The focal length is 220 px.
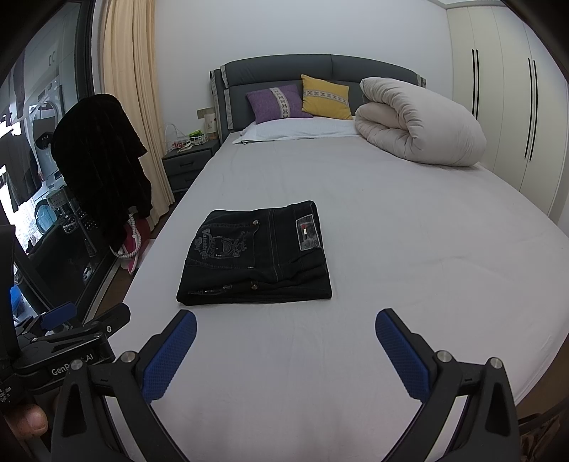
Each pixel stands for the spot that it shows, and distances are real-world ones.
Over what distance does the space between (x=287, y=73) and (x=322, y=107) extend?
0.413m

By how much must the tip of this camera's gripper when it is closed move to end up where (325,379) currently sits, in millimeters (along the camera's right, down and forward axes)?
(49, 130, 100)

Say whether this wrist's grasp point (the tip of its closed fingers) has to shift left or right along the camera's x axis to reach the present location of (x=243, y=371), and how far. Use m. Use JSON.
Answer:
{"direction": "left", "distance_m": 0.054}

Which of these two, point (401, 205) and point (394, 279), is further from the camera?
point (401, 205)

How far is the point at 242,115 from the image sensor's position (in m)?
1.374

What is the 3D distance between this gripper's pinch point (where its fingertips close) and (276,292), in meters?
0.205

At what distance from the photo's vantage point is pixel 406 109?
0.647 metres

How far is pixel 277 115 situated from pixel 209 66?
0.790 metres

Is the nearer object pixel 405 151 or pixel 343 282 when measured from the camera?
pixel 343 282

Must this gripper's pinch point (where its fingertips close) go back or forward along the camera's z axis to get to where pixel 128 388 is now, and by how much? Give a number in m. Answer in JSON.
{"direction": "back", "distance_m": 0.082}

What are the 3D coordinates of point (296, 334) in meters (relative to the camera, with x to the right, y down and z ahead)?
(0.016, 0.125, 0.285)

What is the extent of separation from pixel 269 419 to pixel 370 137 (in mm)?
1181

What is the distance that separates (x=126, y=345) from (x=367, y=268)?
440mm

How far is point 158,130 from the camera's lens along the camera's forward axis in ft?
4.236

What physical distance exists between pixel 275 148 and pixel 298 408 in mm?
998

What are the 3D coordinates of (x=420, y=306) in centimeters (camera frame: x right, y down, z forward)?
(21.7, 9.9, 29.1)

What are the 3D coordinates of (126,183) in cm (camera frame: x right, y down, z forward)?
(-81.6, -31.5, 88.4)

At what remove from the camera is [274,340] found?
27.9 cm

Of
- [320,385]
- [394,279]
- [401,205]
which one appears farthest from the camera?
[401,205]

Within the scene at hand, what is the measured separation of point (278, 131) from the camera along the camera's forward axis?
1143 mm

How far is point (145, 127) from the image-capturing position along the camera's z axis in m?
1.115

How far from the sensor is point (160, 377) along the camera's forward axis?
0.067 m

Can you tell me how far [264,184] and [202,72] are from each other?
141.3cm

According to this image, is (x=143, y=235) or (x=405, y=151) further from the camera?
(x=143, y=235)

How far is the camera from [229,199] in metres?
0.603

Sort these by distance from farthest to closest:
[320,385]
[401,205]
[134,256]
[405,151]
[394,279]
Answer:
[134,256]
[405,151]
[401,205]
[394,279]
[320,385]

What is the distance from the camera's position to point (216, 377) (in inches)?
9.34
